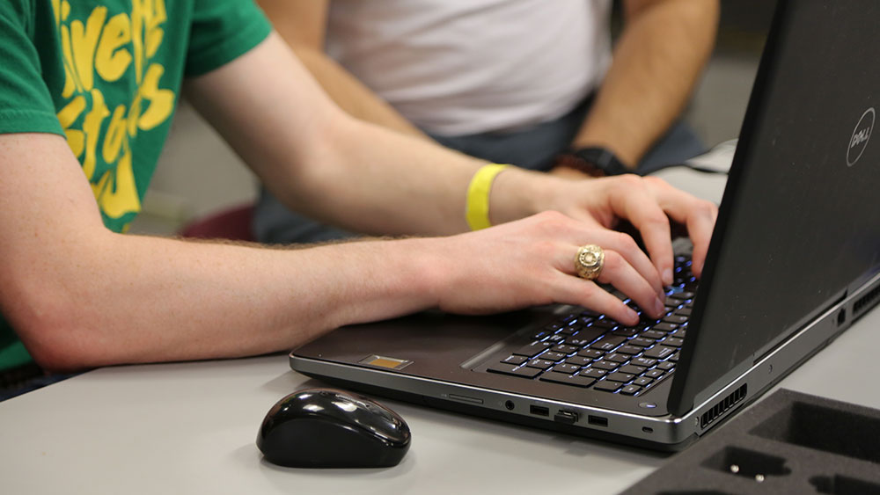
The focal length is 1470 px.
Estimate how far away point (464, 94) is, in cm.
178.7
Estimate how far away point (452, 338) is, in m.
1.01
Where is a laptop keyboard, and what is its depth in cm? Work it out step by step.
Position in the image: (608, 345)
Edge pixels: (488, 370), (687, 321)
Size in pixels = sqrt((687 - 488)^2 + (370 - 321)^2) = 205 px
Actual size ≈ 13.5 cm
Depth = focal length * actual size / size in pixels = 1470 * 13.5 / 205 = 96.8 cm
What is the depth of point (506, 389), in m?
0.92
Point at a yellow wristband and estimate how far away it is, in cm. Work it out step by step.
Position in the image: (480, 196)
Edge pixels: (473, 229), (489, 163)
Size in pixels = sqrt((489 - 473)^2 + (229 - 163)^2) = 68 px
Actual size ≈ 5.9 cm
Depth = focal length * actual size / size in pixels = 1470 * 5.9 / 68 = 127.5 cm
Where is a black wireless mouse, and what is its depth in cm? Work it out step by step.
Position in the image: (333, 431)
Edge pixels: (260, 427), (410, 436)
Size in pixels = sqrt((410 - 260)^2 + (436 - 427)^2) = 150 px
Actual size ≈ 9.0 cm
Depth = focal length * actual size / size in pixels = 1470 * 9.0 / 150 = 88.2 cm
